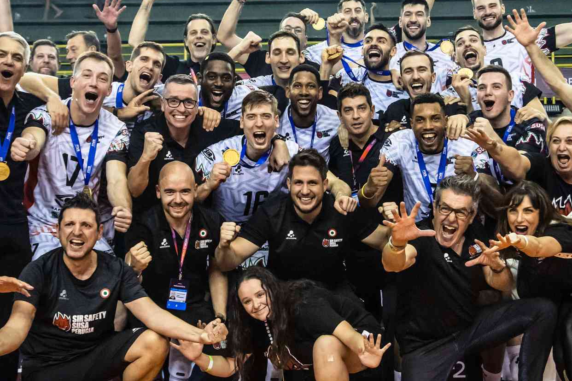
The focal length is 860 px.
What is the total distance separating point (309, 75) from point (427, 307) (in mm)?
1910

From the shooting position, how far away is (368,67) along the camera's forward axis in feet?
23.4

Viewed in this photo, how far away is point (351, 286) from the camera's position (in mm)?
5664

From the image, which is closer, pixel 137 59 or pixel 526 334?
pixel 526 334

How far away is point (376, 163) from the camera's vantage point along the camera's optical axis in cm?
593

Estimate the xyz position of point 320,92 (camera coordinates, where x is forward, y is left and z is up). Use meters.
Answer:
(6.45, -0.26, 0.73)

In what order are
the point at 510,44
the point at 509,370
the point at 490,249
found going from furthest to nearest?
1. the point at 510,44
2. the point at 509,370
3. the point at 490,249

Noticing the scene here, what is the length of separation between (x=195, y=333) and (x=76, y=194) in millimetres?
1232

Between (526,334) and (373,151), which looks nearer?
(526,334)

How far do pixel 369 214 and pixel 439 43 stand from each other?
3.06 m

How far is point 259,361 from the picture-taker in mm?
5264

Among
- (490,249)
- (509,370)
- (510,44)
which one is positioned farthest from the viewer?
(510,44)

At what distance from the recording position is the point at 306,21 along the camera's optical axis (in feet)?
26.7

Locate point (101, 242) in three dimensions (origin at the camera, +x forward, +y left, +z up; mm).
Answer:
(5304, 1127, -315)

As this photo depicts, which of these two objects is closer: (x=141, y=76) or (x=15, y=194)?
(x=15, y=194)

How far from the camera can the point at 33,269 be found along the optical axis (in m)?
4.76

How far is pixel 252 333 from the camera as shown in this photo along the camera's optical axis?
5.21 meters

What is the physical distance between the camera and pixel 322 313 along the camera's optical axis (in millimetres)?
4907

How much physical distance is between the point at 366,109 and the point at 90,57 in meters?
1.86

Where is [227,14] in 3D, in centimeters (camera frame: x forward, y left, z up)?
(839, 57, 169)

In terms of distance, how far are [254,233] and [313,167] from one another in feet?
1.82

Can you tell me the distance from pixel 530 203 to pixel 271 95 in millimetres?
1819

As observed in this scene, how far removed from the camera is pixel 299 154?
17.6 feet
